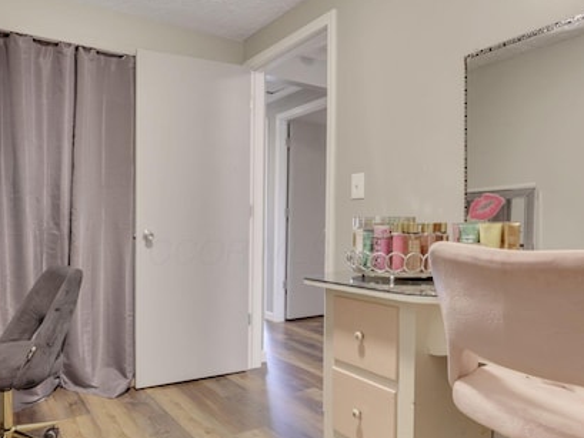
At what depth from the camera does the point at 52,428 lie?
6.17 ft

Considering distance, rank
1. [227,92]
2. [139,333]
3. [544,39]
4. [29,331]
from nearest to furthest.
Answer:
[544,39], [29,331], [139,333], [227,92]

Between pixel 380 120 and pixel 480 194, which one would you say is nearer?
pixel 480 194

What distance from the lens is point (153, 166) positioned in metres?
2.66

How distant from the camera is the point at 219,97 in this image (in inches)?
117

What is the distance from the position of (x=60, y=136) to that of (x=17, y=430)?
1.66 meters

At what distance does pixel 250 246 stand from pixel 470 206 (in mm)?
1710

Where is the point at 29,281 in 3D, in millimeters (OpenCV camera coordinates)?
(-1565, 372, 2295)

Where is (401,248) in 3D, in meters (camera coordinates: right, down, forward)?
(0.40, 0.12, 1.64)

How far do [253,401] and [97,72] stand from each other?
2.29m

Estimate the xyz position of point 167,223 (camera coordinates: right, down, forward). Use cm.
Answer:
(-83, 3, 271)

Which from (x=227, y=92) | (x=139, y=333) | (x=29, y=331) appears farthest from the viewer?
(x=227, y=92)

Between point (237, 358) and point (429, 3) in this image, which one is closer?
point (429, 3)

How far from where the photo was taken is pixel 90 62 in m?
2.58

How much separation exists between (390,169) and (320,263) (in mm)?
3058

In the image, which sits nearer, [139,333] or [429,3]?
[429,3]

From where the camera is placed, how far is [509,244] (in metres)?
1.51

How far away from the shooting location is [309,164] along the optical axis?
5.11 m

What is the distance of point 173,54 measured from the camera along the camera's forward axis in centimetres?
283

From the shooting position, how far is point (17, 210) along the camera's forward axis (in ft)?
7.54

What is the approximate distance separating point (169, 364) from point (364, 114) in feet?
6.42

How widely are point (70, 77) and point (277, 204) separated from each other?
9.32 ft

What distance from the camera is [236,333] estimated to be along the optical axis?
9.75 ft
